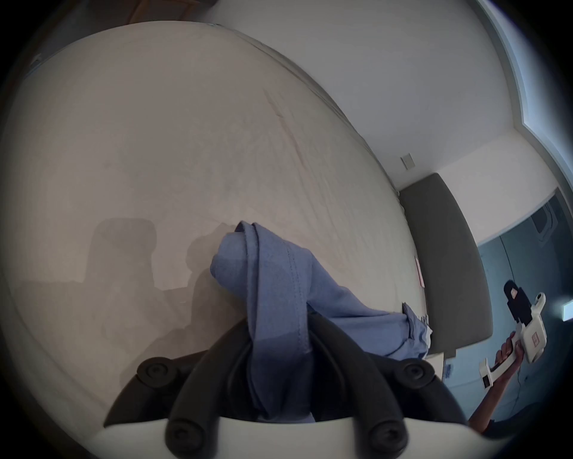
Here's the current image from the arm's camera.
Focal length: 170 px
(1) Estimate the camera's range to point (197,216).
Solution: 12.0 cm.
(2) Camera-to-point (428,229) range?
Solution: 108.6 cm.
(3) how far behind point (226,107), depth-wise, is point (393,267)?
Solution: 25.3 cm.
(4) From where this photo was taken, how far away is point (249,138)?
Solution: 19.6 cm.
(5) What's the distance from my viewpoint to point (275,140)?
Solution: 23.7 cm.
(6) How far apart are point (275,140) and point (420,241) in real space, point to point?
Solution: 143.5 cm.
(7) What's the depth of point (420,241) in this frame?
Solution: 111.3 cm.
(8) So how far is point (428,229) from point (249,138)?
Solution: 151.4 cm.
